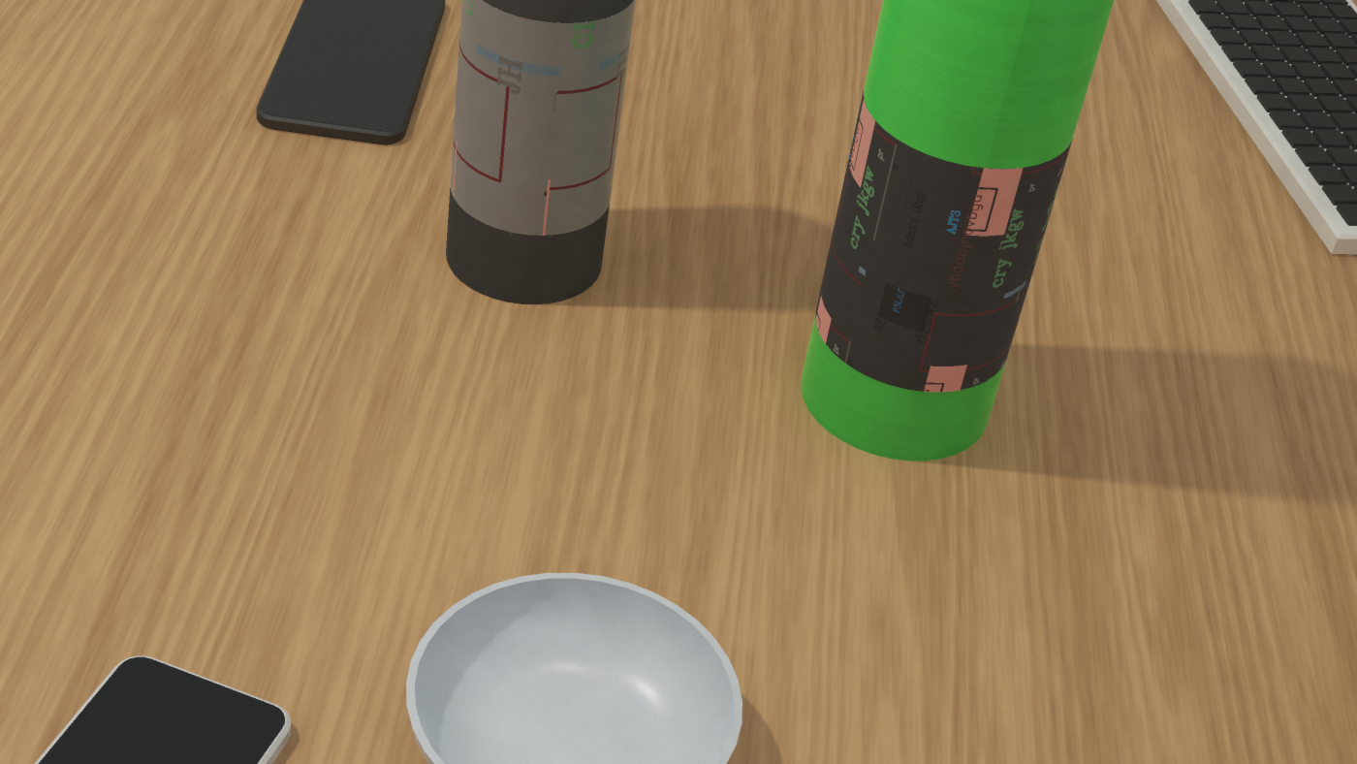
Input: ok so the spot at pixel (689, 760) and the spot at pixel (1011, 410), which one is further away from the camera in this shot
Answer in JSON.
Output: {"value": "spot at pixel (1011, 410)"}
Input: How far does the camera sit from the spot at pixel (984, 142) (cm)? Answer in JSON.
Output: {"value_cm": 76.1}
Input: Could you estimate how far the spot at pixel (621, 158) is from the camera (cm)? Answer in JSON.
Output: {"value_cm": 102.7}
Input: Judging from the image, how far is the spot at pixel (984, 142) from the spot at pixel (1011, 410) (cm)? Answer in JSON.
Output: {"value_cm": 18.1}
Input: Figure out whether the spot at pixel (597, 214) or the spot at pixel (311, 657) is nearer the camera. Answer in JSON.
Output: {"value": "spot at pixel (311, 657)"}
Input: Kindly provide the distance between the spot at pixel (689, 760) and the spot at pixel (621, 158). [cm] Answer in JSON.
Output: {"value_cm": 41.4}
Input: distance camera the spot at pixel (583, 41)
[cm] Answer in JSON.
Output: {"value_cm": 83.4}
